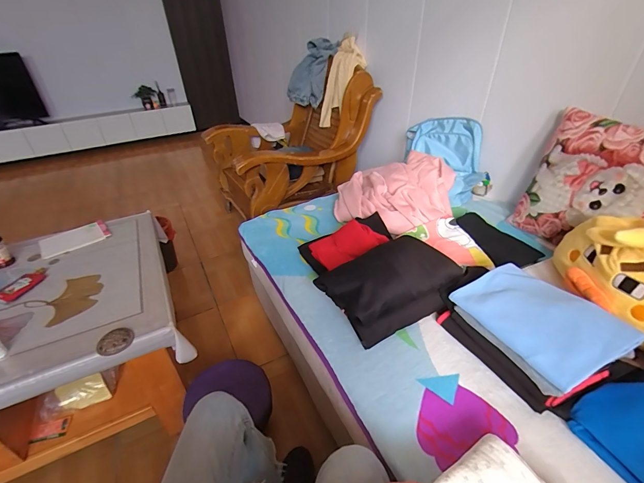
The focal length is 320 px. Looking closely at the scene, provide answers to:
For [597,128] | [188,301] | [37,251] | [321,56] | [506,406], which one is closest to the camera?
[506,406]

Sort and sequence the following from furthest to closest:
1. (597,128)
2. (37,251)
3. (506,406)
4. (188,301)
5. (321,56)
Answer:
1. (321,56)
2. (188,301)
3. (37,251)
4. (597,128)
5. (506,406)

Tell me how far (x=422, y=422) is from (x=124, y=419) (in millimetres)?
794

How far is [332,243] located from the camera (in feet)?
3.241

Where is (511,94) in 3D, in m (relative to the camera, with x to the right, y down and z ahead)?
(0.691, -0.535, 1.231)

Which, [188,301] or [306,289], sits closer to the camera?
[306,289]

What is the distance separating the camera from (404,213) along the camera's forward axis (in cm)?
109.7

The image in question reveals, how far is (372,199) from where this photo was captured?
1.123 m

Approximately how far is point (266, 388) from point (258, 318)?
43.2cm

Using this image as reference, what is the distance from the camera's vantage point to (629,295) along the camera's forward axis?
652 mm

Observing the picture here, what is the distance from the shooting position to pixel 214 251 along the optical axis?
1.939m

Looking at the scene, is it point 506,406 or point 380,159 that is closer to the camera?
point 506,406

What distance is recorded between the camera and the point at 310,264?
39.07 inches

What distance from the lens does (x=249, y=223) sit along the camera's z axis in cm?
121.9

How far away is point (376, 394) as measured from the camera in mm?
646

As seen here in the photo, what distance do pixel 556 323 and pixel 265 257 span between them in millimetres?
784

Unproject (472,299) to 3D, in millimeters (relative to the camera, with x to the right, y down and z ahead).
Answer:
(317, 124, 694)

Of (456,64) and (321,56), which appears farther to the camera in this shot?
(321,56)

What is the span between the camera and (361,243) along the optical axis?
95.0 cm

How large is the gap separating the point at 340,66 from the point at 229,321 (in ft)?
4.477

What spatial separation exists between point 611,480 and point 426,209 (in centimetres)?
75.8

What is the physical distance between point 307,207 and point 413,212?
412 millimetres

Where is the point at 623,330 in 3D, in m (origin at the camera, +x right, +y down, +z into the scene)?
(0.498, 0.148, 0.550)
